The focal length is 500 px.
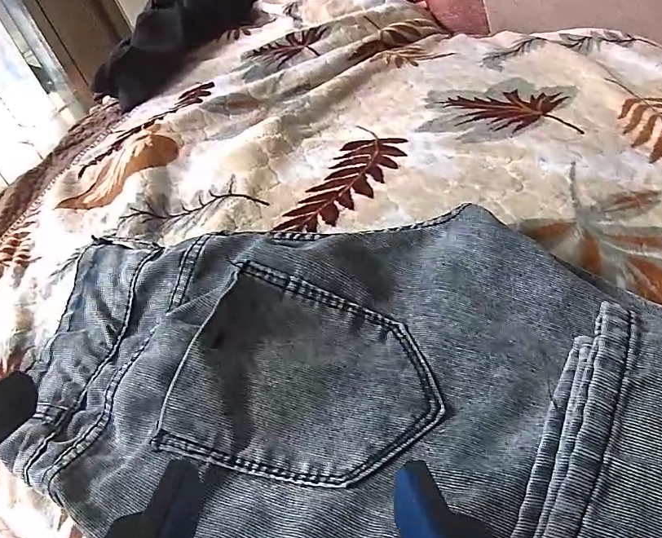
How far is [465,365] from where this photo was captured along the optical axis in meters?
0.23

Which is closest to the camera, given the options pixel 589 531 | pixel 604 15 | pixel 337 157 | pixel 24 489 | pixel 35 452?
pixel 589 531

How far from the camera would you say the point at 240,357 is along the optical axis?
9.60 inches

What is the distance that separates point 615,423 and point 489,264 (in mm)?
111

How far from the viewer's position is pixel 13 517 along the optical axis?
27.2 centimetres

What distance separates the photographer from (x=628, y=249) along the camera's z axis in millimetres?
281

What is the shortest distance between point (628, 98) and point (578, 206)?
0.582ft

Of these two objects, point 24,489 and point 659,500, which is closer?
point 659,500

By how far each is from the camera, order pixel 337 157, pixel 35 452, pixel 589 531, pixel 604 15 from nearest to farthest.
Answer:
pixel 589 531 → pixel 35 452 → pixel 337 157 → pixel 604 15

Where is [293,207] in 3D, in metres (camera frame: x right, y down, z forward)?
(-0.029, -0.049, 0.395)

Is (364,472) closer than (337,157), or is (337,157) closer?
(364,472)

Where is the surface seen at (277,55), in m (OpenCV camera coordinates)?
(-0.067, -0.294, 0.638)

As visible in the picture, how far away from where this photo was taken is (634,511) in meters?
0.16

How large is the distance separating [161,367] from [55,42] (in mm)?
1149

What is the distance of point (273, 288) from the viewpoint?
276mm

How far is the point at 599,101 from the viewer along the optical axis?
405 millimetres

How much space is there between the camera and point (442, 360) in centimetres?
23.9

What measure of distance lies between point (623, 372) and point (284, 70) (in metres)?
0.55

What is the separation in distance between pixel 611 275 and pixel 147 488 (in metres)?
0.28

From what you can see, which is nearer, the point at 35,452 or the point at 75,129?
the point at 35,452

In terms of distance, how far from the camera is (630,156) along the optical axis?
0.34m

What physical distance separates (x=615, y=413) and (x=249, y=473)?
0.539 ft

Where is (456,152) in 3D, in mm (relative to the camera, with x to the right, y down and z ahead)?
(102, -96, 392)
